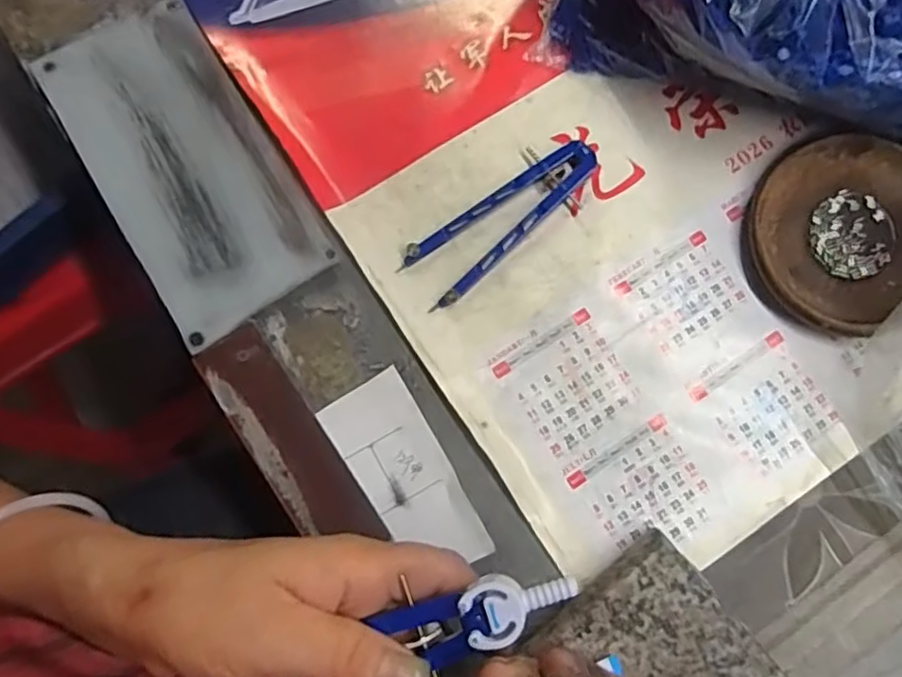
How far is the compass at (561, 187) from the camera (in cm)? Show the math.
Endpoints: (401, 268), (584, 141)
Physical size ≈ 12.6 cm
Apparent size = sqrt((584 - 401)^2 + (268 - 141)^2) = 223 px
Focal length ≈ 660 px
Distance = focal length * physical size / apparent size = 660 * 12.6 / 223 = 37.3 cm
